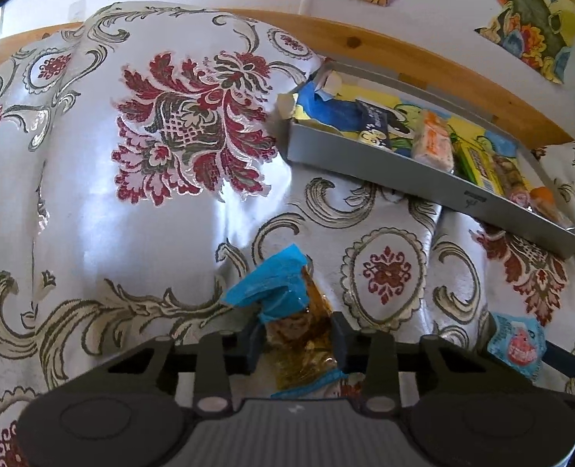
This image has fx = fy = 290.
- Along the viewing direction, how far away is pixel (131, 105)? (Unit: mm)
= 179
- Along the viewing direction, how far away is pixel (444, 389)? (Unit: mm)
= 57
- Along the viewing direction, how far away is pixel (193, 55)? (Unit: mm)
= 227
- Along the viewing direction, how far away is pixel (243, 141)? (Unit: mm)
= 220
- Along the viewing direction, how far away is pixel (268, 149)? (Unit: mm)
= 229
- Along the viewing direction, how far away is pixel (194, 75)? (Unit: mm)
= 222
